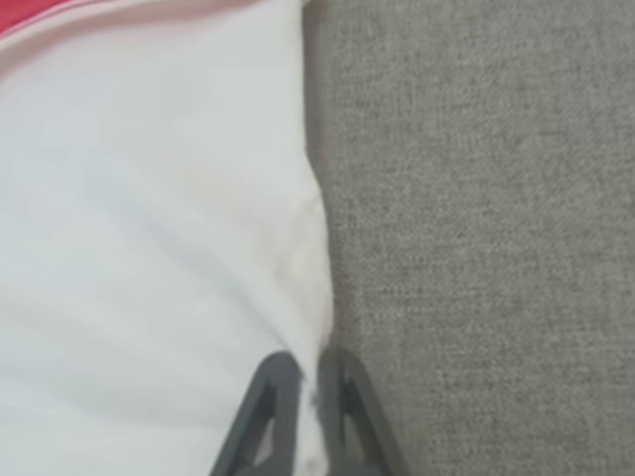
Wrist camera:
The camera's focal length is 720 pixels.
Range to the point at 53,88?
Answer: approximately 0.150 m
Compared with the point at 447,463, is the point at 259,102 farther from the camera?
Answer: yes
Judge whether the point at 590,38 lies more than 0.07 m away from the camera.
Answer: yes
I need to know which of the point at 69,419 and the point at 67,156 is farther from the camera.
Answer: the point at 67,156
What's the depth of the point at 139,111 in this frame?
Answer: approximately 0.143 m
